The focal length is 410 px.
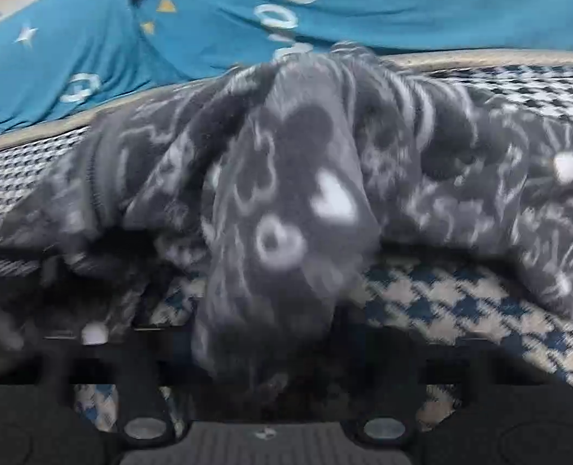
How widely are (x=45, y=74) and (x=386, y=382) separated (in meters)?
0.556

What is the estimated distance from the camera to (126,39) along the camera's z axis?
39.7 centimetres

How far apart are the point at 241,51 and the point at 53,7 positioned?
0.903 feet

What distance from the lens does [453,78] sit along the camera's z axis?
31.6cm

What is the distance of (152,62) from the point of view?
1.329ft

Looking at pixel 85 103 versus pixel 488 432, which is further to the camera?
pixel 85 103

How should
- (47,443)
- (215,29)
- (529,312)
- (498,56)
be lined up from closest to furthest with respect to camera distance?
(47,443)
(529,312)
(498,56)
(215,29)

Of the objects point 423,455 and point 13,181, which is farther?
point 13,181

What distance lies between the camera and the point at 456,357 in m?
0.080

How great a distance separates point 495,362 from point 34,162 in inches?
19.42

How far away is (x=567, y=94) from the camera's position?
26.6 cm

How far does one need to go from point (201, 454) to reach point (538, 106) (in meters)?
0.328

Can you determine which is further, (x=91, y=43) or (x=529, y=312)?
(x=91, y=43)

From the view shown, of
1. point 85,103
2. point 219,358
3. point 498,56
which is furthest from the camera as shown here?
point 85,103

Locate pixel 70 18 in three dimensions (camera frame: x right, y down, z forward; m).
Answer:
(-0.263, -0.261, 0.397)

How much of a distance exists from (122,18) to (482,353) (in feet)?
1.524

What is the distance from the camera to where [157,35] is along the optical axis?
387 millimetres

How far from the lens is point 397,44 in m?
0.342

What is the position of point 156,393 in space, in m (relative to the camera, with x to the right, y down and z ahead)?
(-0.023, 0.030, 0.067)

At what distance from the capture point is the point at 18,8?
1.550 ft

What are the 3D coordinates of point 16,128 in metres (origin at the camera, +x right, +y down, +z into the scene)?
(-0.402, -0.153, 0.496)

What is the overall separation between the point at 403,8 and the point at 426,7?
2.2 cm

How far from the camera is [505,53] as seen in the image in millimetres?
311
